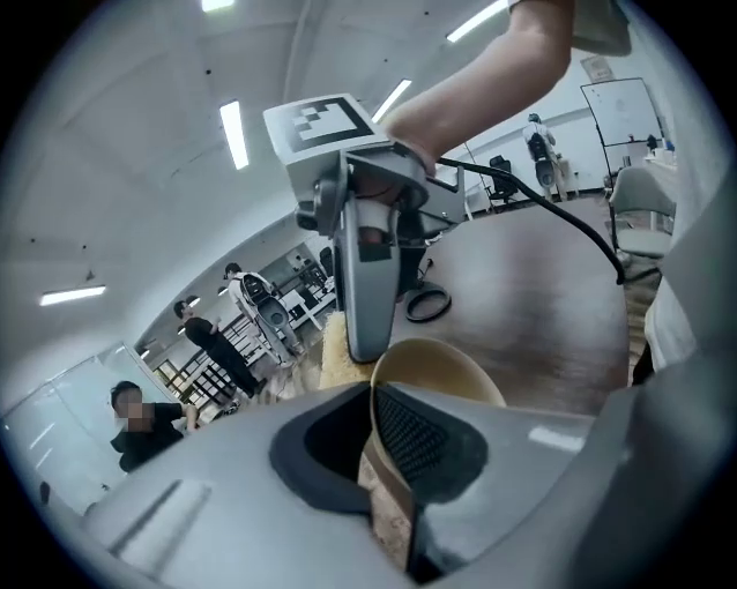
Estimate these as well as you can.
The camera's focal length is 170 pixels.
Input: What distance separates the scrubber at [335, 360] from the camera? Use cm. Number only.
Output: 11.2
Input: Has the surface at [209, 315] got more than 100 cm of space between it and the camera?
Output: Yes.
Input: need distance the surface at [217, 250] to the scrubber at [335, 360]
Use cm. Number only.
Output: 374.3
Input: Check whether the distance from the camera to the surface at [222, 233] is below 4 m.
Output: Yes.
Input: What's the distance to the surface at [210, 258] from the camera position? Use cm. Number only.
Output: 249.1
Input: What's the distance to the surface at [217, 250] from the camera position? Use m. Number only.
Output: 2.540
